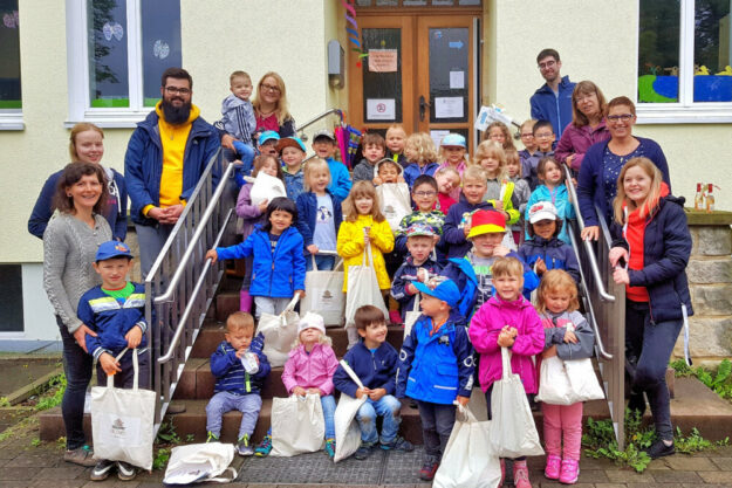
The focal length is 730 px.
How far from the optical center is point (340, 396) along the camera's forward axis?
4.79 metres

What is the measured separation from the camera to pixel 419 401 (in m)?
4.18

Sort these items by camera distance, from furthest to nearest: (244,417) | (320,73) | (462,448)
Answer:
(320,73), (244,417), (462,448)

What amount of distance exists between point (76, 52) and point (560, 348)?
6.64 meters

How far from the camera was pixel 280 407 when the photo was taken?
14.7 ft

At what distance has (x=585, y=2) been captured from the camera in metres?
7.61

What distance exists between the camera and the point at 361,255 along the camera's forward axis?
5.33m

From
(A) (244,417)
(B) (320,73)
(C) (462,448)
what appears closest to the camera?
(C) (462,448)

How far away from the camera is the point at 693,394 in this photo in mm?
5047

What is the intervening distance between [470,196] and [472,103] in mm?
4084

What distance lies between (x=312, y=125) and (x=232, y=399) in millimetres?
3922

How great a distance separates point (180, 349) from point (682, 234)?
333 centimetres

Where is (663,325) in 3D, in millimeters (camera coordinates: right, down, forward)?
(1766, 487, 4328)

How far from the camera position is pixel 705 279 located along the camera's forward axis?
5930 mm

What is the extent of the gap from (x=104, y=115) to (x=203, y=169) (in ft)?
10.7

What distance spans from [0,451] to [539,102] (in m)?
5.19

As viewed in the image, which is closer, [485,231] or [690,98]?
[485,231]

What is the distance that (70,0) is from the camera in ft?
27.0

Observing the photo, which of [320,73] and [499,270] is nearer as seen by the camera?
[499,270]

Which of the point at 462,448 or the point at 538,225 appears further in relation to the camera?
the point at 538,225

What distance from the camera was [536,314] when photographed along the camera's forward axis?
13.3 ft

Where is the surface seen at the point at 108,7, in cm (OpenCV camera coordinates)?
(-297, -273, 840)

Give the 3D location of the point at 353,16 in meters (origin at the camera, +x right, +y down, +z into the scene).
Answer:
(-0.16, -2.75, 8.82)
